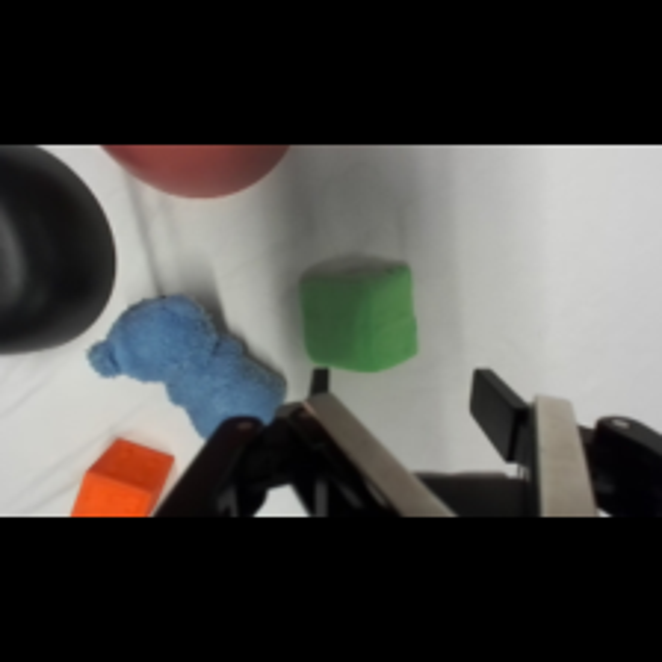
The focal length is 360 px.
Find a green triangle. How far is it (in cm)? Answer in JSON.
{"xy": [359, 311], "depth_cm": 27.7}
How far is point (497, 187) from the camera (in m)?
0.306
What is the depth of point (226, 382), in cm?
27.9
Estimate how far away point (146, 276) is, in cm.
29.9
